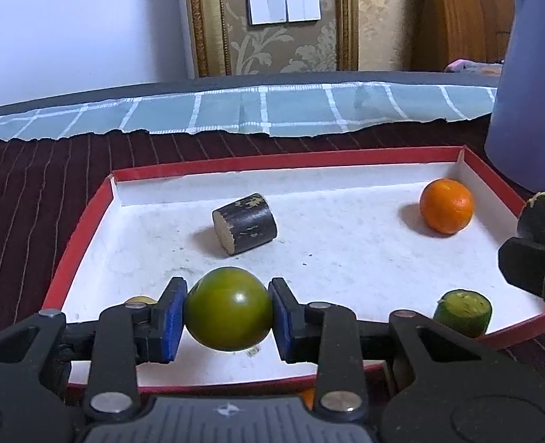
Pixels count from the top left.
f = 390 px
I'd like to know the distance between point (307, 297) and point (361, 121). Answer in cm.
About 28.9cm

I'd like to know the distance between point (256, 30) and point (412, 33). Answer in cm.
About 49.9cm

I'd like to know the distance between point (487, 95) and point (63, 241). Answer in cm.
About 59.4cm

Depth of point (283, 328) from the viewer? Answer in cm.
About 11.4cm

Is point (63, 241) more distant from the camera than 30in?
No

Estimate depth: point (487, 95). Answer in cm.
About 52.1cm

